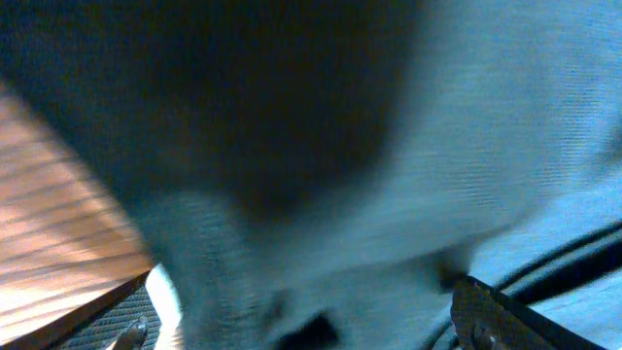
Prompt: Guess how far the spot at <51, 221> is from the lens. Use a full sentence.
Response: The distance between the lens and the spot at <51, 221> is 7.7 centimetres.

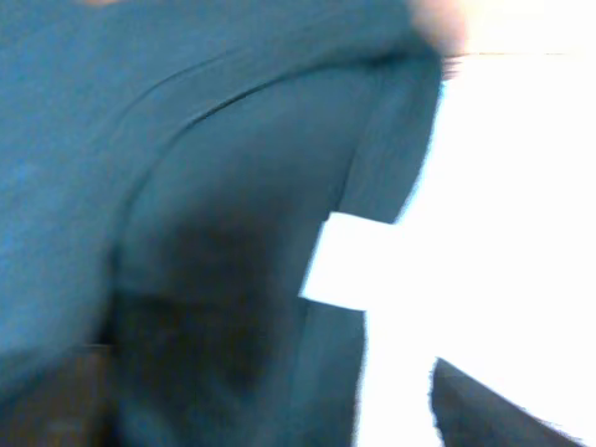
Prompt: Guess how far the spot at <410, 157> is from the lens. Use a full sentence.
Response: The distance between the lens and the spot at <410, 157> is 14.9 centimetres.

